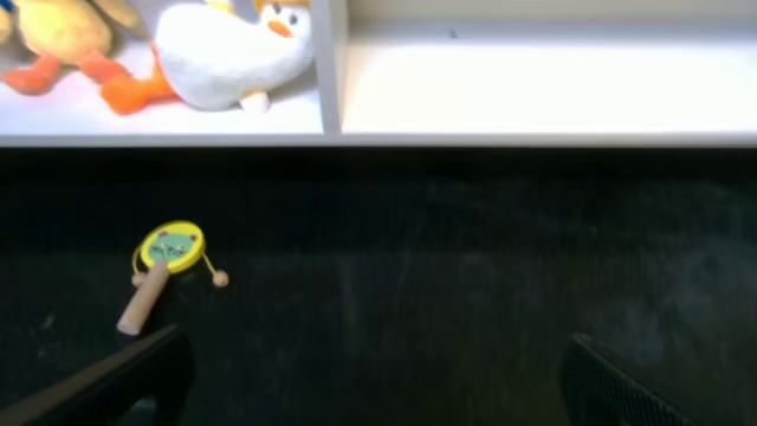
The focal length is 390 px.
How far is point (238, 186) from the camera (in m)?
0.381
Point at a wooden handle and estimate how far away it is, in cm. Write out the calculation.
Location: (135, 315)
Opposite edges: (125, 333), (164, 262)
Span in pixels = sqrt((164 - 125)^2 + (333 - 262)^2) = 81 px
Actual span ≈ 5.8 cm
Distance from the camera = focal length * actual span / span in pixels = 390 * 5.8 / 81 = 27.9 cm
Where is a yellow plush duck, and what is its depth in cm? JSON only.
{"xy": [66, 33], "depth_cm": 31.5}
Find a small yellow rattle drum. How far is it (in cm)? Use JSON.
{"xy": [172, 249], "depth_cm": 31.8}
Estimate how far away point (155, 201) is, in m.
0.371
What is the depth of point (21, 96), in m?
0.324
